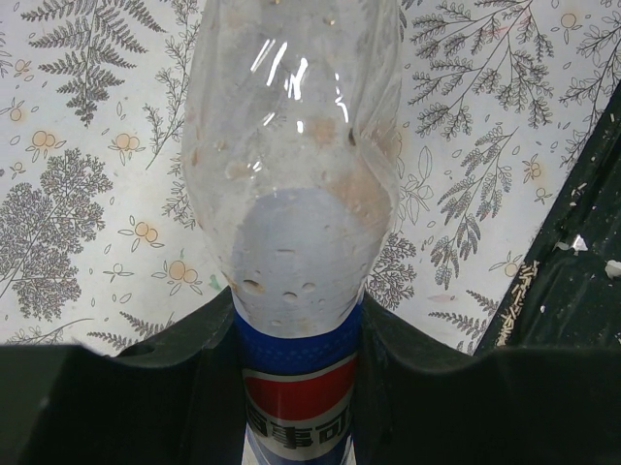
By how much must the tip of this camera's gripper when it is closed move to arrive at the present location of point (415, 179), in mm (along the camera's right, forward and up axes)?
(73, 93, 54)

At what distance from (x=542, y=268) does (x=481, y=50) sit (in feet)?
0.48

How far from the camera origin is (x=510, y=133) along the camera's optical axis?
0.781ft

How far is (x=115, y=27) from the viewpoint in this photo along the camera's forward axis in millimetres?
254

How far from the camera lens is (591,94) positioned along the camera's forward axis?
0.23 metres

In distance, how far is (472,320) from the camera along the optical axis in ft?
0.79

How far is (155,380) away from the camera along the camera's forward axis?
50 millimetres

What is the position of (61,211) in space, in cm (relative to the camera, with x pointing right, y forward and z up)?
(-16.5, 25.8, 1.7)

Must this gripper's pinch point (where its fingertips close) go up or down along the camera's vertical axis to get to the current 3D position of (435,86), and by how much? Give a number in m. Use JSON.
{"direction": "up", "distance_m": 0.113}

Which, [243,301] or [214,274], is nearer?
[243,301]

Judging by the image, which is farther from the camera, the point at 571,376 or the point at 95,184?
the point at 95,184

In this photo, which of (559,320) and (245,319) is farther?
(559,320)

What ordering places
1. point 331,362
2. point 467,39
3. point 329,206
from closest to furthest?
1. point 329,206
2. point 331,362
3. point 467,39

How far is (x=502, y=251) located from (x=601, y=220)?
67 mm

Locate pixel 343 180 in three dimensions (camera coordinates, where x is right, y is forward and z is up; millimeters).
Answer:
(7, 68, 10)

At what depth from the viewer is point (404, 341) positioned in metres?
0.08

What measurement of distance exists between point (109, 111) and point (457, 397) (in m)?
0.28

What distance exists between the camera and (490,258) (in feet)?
0.79

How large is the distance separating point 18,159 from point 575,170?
370 mm

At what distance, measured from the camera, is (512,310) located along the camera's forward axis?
24.8cm

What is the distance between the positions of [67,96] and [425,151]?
24.3 centimetres

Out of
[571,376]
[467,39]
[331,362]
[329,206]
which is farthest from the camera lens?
[467,39]

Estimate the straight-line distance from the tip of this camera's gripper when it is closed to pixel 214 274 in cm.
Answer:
11.7

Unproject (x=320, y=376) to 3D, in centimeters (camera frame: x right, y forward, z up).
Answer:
(0.4, 9.1, -3.3)

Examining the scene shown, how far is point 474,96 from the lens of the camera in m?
0.24

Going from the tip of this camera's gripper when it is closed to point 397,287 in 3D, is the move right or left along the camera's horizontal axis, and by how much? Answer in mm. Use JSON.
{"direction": "right", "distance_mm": 62}

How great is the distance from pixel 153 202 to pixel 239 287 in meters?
0.20
